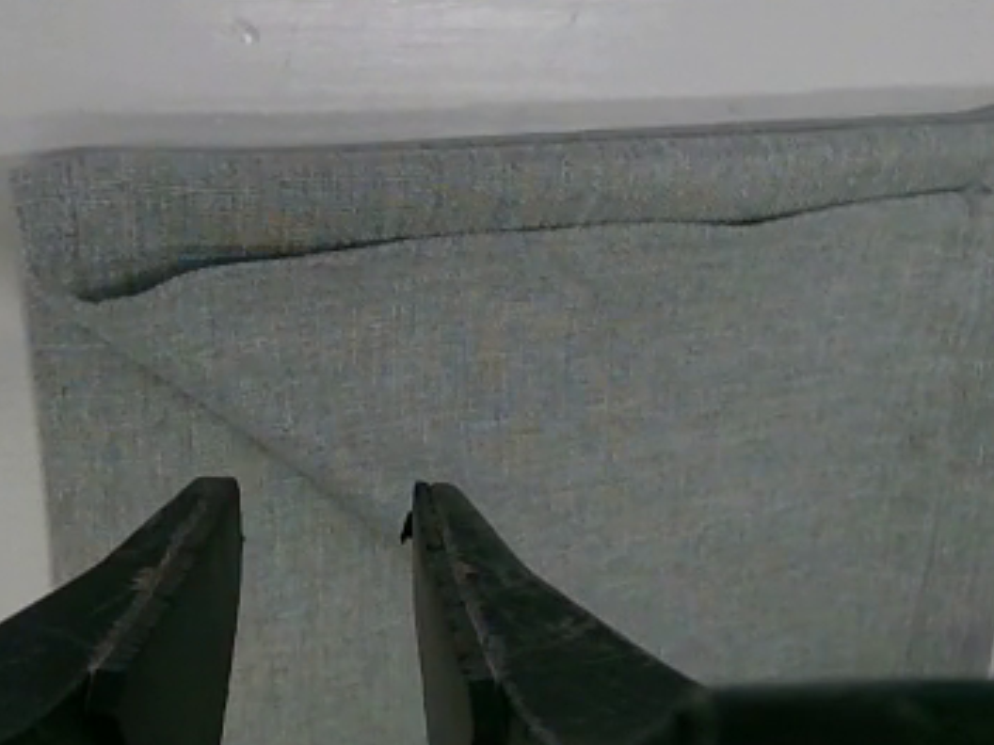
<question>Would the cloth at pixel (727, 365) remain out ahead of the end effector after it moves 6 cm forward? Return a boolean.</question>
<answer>True</answer>
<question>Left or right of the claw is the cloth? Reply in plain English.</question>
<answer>For alignment with the cloth, the direction of travel is right.</answer>
